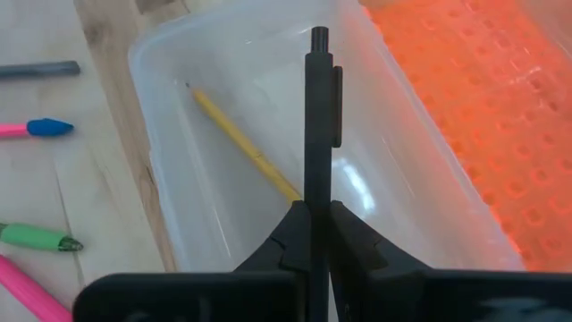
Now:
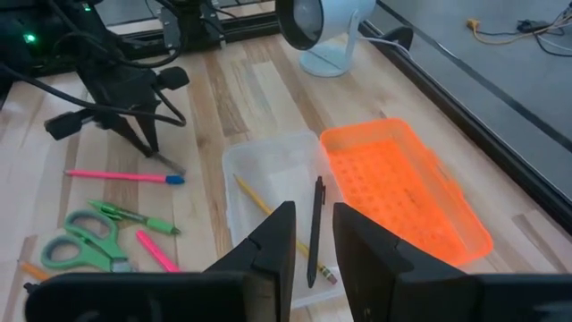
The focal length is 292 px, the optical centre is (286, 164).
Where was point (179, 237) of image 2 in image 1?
[82, 253]
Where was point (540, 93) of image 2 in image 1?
out of view
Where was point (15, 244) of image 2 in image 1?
out of view
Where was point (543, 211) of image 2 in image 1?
out of view
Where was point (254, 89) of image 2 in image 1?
out of view
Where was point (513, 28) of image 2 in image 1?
out of view
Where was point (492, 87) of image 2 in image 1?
out of view
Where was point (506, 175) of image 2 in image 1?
out of view
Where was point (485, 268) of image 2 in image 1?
out of view
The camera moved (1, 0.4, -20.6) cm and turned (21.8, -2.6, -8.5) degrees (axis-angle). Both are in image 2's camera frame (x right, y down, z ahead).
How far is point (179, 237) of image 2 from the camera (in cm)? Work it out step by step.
In image 1: (82, 253)
Lens distortion: small
Corrected for the turn = (82, 253) rotated by (-21.8, 2.6, 8.5) degrees = (43, 352)
Parallax in x = 43 - 179 = -136 px
Pixels from centre = 43 - 286 = -243 px
Depth = (focal length * move right - pixels from centre * move ahead) / parallax = (292 * 1 - (-243) * (-20.6)) / (-136) = (292 - 5005.8) / (-136) = -4713.8 / (-136) = 34.7 cm
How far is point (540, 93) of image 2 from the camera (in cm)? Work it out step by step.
In image 1: out of view, so can't triangulate
Depth: about 196.4 cm
